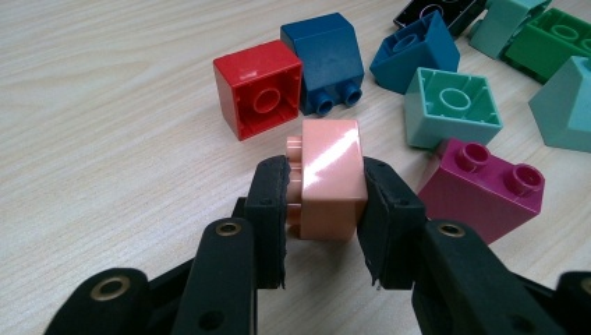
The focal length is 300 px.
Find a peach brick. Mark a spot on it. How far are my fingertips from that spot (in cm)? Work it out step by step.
Where the fingertips would meet: at (321, 187), depth ≈ 11.4 cm
Peach brick: at (331, 183), depth ≈ 8.6 cm
Ahead = object depth - fingertip depth = 8.6 - 11.4 = -2.8 cm
Right of the fingertips ≈ 0.0 cm
Down from the fingertips ≈ -0.3 cm
Straight-line distance = sqrt(ahead^2 + right^2 + down^2) = sqrt((-2.8)^2 + 0.0^2 + (-0.3)^2) = 2.8 cm
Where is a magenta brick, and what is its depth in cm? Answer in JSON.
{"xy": [489, 189], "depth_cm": 9.5}
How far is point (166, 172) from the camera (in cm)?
12.8
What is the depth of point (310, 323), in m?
0.097
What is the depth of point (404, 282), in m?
0.074
